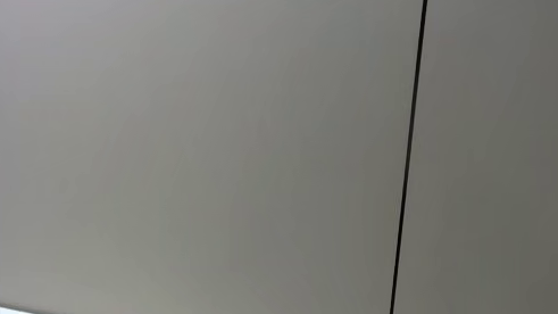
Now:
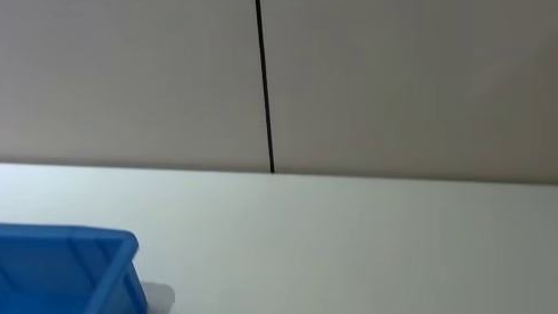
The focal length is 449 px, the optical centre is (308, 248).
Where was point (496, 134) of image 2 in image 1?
out of view
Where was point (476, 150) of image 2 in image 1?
out of view
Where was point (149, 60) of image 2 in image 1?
[302, 287]
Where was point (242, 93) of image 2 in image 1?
out of view
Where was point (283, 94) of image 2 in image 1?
out of view
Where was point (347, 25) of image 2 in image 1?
[465, 285]
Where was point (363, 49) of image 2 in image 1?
[476, 303]
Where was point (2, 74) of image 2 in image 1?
[187, 280]
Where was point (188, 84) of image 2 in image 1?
[327, 307]
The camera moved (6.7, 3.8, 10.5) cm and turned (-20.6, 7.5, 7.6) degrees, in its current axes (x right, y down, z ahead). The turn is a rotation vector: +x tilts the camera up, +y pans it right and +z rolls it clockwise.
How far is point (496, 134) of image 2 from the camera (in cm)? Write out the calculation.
Same point in image 1: out of view, so can't triangulate
Depth by eye ≈ 45.1 cm
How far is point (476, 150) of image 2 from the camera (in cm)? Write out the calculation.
Same point in image 1: out of view, so can't triangulate
Depth by eye ≈ 46.5 cm
